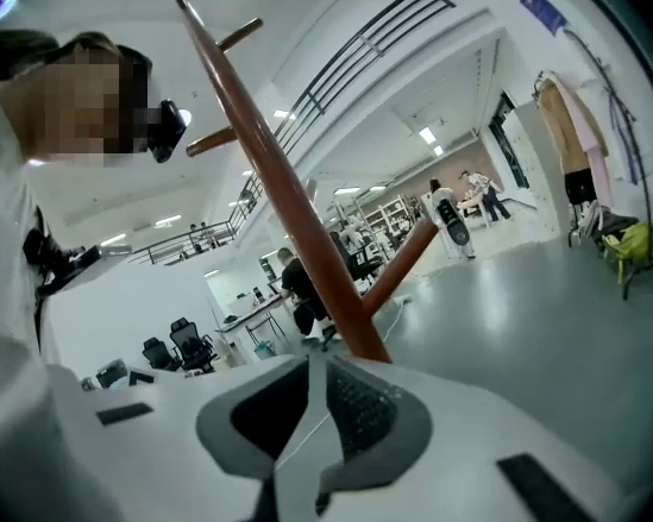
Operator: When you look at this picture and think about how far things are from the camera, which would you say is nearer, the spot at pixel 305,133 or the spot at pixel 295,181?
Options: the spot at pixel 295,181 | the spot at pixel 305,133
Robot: the spot at pixel 295,181
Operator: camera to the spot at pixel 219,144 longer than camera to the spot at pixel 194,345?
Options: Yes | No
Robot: No
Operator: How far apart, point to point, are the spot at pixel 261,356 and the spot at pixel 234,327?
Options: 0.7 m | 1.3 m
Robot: 0.7 m
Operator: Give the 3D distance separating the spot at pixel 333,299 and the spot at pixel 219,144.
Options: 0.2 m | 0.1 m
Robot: 0.2 m
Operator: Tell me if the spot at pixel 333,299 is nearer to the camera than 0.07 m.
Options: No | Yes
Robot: No
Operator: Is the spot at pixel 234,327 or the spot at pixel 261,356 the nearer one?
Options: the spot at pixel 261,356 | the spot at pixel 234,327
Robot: the spot at pixel 234,327
